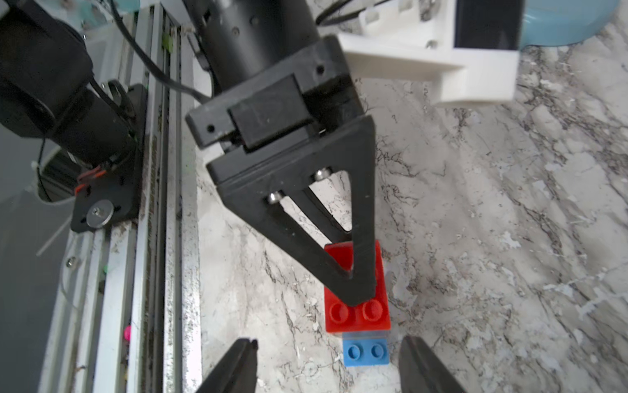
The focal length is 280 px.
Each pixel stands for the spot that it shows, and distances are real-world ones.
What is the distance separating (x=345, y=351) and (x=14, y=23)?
1.108 ft

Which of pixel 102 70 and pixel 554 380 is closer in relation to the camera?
pixel 554 380

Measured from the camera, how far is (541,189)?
0.787 ft

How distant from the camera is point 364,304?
13.5cm

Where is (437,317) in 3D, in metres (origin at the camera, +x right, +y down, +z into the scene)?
(0.096, 0.088, 0.211)

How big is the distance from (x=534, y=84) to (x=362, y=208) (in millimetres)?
304

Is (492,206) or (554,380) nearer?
(554,380)

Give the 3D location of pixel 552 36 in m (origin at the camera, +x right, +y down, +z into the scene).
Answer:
(0.266, -0.166, 0.301)

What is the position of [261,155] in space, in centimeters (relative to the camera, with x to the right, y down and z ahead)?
(-1.9, -1.4, 10.4)

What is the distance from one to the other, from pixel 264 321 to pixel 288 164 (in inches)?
6.89

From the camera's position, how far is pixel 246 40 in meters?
0.109

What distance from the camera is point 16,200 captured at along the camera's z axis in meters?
0.343

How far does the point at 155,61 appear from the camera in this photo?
1.383ft

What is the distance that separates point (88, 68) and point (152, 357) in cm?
25.9

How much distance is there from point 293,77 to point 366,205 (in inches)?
2.10

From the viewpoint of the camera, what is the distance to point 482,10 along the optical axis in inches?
4.59

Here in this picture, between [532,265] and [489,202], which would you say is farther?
[489,202]

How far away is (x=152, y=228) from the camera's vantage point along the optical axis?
0.298m

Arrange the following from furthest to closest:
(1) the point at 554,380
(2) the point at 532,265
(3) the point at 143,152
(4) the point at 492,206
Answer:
(3) the point at 143,152, (4) the point at 492,206, (2) the point at 532,265, (1) the point at 554,380

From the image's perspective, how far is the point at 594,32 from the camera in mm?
302

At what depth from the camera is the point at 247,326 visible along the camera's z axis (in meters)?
0.235

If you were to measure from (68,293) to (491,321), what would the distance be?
378 mm

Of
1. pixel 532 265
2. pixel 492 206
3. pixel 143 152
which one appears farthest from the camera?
pixel 143 152
